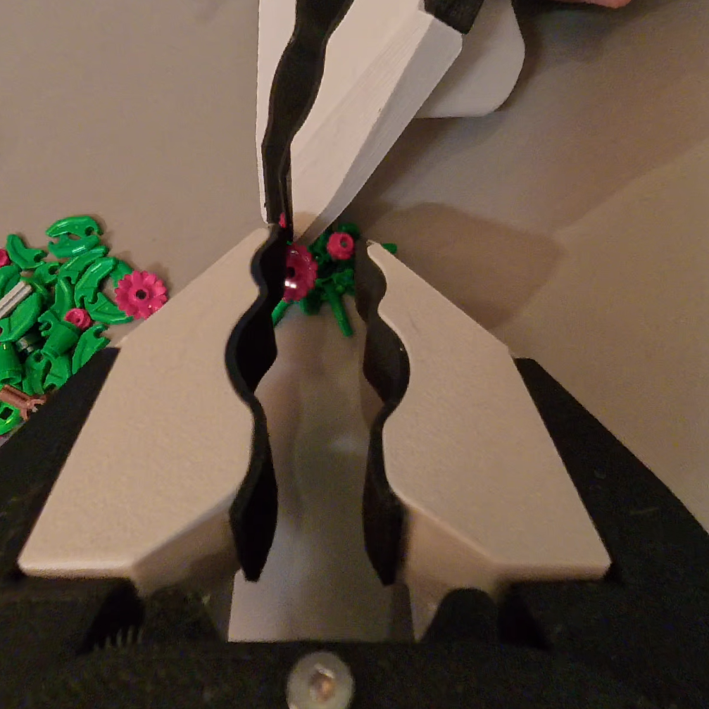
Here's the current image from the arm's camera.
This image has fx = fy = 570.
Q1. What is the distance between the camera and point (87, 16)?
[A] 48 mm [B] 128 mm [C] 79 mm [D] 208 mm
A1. [D]

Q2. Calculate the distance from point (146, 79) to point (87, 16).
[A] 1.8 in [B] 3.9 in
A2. [A]

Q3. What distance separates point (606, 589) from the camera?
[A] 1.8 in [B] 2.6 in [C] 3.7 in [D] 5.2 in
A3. [B]

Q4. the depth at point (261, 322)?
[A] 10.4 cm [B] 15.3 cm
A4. [A]

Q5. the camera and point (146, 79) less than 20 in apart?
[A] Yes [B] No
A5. [A]

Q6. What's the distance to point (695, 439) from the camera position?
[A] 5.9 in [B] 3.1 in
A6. [A]

